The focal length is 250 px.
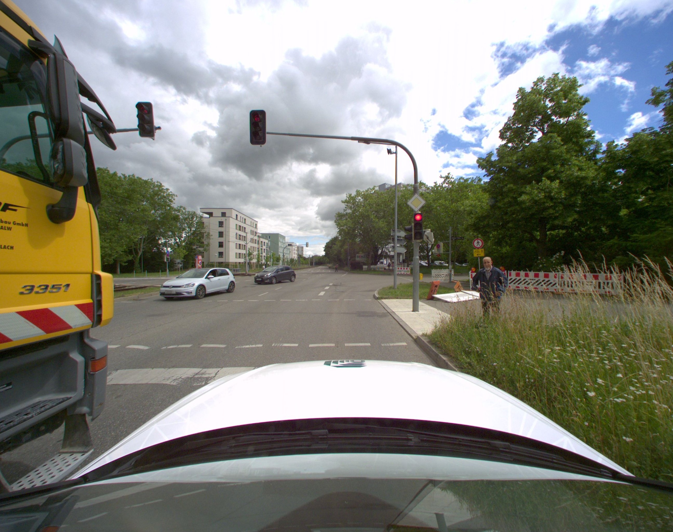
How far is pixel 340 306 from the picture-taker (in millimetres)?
9195

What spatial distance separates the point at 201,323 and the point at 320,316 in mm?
3273

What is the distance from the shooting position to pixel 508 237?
19070 mm

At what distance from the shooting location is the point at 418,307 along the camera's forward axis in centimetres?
853

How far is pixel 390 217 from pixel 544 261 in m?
28.9

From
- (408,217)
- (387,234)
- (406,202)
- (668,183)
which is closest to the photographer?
(406,202)

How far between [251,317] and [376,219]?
116 ft

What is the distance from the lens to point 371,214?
46953 millimetres

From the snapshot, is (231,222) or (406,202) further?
(231,222)

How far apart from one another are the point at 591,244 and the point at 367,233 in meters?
32.9

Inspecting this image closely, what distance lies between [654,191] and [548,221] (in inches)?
147

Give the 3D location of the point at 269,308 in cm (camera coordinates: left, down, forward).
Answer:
(255, 156, 893)

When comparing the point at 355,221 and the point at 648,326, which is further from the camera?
the point at 355,221

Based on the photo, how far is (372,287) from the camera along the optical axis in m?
16.1

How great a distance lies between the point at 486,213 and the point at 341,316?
12.8 meters

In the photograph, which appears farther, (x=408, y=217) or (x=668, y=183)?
(x=408, y=217)

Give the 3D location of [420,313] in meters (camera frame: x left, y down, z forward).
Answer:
(-2.38, 1.44, 7.56)

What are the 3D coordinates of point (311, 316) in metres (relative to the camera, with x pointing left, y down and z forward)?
(0.90, 1.54, 7.59)

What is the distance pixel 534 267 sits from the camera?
1459 centimetres

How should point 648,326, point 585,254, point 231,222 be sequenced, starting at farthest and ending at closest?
point 231,222 → point 585,254 → point 648,326

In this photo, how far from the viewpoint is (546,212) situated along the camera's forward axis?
12.2 m

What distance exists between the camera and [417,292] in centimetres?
1254

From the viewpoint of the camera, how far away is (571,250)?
611 inches
